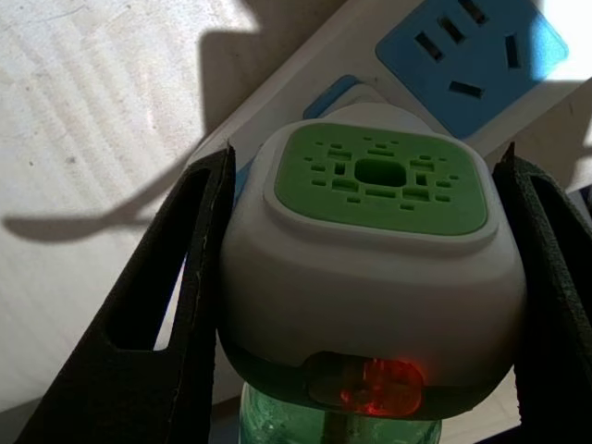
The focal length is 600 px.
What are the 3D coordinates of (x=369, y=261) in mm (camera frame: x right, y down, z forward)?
(10, 5, 81)

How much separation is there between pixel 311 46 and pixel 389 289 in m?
0.090

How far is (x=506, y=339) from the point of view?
0.271ft

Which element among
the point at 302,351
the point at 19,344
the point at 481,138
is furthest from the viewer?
the point at 19,344

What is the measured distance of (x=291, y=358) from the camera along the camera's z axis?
85 millimetres

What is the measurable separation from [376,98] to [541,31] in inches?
1.62

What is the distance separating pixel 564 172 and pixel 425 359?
5.18 inches

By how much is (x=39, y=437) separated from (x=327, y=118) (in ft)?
0.239

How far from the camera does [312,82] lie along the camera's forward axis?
0.489 ft

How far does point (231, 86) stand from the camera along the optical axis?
186 millimetres

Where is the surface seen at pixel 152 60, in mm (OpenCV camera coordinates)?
(-44, -50, 185)

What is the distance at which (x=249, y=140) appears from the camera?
154 millimetres

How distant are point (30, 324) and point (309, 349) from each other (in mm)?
206

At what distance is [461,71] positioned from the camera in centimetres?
14.2

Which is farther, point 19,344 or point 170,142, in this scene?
point 19,344

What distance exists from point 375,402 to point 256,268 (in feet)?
0.080

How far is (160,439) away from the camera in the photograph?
0.217 ft

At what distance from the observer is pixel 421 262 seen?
0.267 ft

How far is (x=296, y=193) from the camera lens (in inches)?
3.48

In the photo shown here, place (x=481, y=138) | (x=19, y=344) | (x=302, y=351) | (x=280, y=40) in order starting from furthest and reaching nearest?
(x=19, y=344) > (x=280, y=40) > (x=481, y=138) > (x=302, y=351)

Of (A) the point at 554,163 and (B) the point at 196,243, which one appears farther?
(A) the point at 554,163

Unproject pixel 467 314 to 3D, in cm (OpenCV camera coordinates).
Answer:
(2.3, 1.2, 8.0)

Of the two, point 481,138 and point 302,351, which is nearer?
point 302,351
